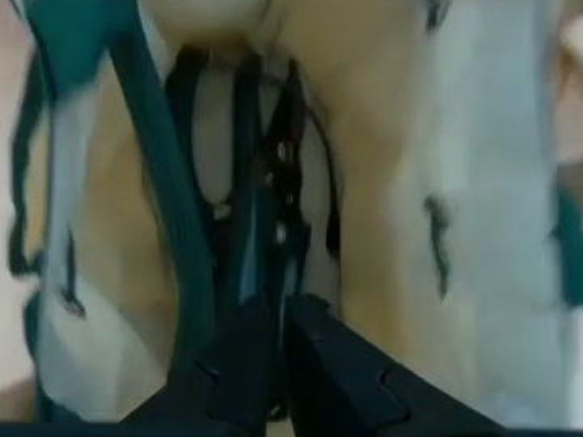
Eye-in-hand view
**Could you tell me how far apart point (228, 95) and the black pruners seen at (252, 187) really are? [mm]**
48 millimetres

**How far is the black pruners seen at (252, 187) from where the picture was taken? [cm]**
25.4 centimetres

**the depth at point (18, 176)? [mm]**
230 millimetres

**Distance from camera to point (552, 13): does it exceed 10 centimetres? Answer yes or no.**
Yes

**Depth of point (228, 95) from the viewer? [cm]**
25.9 centimetres

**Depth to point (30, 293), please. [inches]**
8.9 inches

